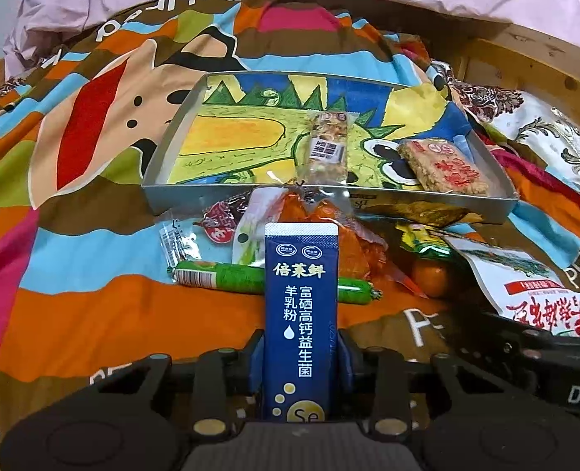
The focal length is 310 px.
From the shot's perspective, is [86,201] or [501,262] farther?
[86,201]

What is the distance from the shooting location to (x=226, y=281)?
7.94 inches

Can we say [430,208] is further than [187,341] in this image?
Yes

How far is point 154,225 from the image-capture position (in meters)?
0.245

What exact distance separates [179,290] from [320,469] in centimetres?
17.8

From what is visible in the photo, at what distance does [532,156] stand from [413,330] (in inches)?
11.89

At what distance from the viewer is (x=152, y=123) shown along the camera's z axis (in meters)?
0.348

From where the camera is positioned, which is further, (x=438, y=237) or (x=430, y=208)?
(x=430, y=208)

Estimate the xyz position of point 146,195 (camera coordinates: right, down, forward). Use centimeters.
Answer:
(-12.3, -3.6, 24.3)

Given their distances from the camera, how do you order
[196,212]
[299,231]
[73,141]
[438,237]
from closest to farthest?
[299,231], [438,237], [196,212], [73,141]

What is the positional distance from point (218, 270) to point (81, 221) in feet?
0.461

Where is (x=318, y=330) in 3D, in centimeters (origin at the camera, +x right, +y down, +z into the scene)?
(1.3, 4.2, 13.2)

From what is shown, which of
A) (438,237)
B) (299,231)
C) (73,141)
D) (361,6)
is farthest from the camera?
(361,6)

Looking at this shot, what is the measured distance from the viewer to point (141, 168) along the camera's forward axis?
0.292 meters

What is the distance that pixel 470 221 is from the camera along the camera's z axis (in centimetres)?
25.4

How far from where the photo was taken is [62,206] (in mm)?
216

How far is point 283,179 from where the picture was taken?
0.293 meters

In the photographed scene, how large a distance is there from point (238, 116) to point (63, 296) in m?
0.292

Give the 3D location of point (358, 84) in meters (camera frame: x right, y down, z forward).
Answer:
(0.098, -0.223, 0.406)

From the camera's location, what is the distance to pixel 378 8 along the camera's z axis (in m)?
0.550

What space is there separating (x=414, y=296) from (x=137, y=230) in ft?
0.738

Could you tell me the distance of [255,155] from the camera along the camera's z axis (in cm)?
31.8

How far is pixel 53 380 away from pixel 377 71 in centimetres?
54.8
